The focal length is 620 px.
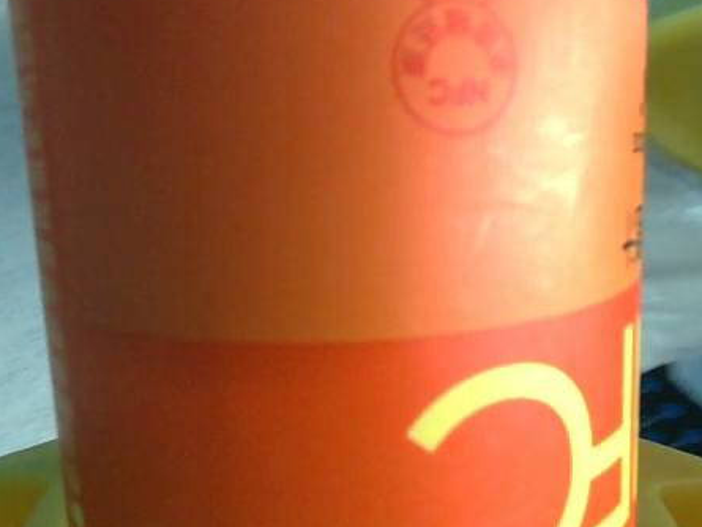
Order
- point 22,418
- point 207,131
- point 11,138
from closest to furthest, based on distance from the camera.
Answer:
point 207,131 → point 22,418 → point 11,138

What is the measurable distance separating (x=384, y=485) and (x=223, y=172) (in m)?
0.027

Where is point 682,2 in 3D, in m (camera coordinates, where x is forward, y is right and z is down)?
(0.137, 0.076, -0.060)

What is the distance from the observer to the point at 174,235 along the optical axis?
0.049 meters

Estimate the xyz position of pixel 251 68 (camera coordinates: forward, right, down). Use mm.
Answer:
(46, -8, -15)

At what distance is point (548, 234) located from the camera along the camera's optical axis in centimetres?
5.2

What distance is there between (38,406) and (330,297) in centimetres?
33.3

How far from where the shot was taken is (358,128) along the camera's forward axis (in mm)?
47

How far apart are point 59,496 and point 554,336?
0.055 m

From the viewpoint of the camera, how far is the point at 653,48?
13.3 cm

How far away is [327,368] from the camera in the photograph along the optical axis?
0.049 m

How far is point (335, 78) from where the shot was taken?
4.6 centimetres

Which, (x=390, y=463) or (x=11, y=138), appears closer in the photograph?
(x=390, y=463)

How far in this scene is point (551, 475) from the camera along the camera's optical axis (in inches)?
2.05

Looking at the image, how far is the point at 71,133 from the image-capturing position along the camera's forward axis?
0.168ft

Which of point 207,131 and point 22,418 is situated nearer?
point 207,131

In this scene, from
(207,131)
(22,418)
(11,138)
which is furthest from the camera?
(11,138)

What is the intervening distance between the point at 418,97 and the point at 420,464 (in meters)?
0.029

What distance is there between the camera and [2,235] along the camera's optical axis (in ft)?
1.212

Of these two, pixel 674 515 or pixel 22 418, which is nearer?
pixel 674 515

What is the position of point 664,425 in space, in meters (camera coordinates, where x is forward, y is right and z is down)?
(0.633, 0.320, 0.164)

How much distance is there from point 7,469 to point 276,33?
0.198 feet
